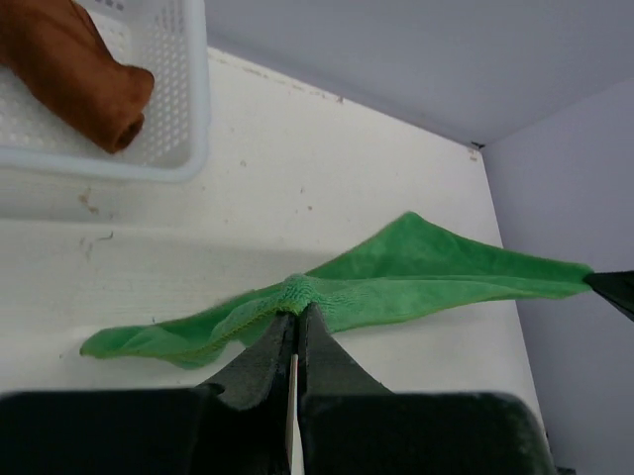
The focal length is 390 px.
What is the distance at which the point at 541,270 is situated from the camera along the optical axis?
0.458 metres

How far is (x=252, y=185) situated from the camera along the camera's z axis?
479 millimetres

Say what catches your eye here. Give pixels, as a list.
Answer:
- green towel [425, 273]

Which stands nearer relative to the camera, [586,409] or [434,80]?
[434,80]

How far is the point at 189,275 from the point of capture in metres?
0.402

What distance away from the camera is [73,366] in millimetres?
319

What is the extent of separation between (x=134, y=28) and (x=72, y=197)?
20.5cm

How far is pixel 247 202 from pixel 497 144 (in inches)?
28.16

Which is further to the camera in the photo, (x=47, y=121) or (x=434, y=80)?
(x=434, y=80)

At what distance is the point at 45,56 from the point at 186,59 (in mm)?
110

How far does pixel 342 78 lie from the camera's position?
614 mm

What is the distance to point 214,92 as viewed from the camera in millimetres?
480

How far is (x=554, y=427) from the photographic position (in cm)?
80.7

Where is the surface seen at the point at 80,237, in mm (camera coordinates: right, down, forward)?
(-220, -3, 347)

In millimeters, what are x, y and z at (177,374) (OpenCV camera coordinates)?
(-140, 129, 369)

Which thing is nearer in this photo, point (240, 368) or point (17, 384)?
point (240, 368)

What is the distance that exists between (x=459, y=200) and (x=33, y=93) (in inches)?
27.45

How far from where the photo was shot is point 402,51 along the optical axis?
569mm
